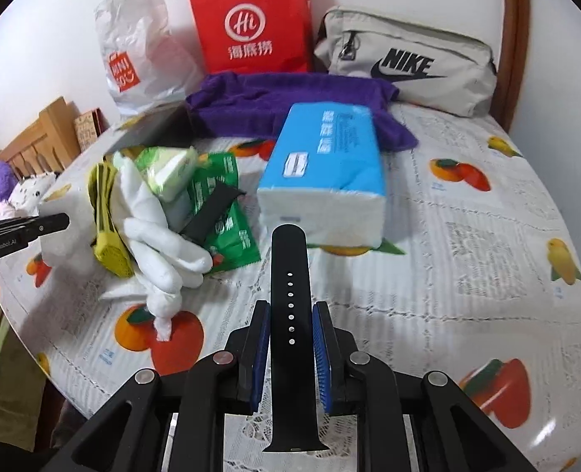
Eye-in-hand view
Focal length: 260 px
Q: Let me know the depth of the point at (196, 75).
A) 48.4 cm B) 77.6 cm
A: A)
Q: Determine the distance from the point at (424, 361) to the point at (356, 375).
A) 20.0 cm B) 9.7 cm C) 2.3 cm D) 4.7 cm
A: B)
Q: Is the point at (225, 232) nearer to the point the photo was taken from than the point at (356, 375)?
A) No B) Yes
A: A)
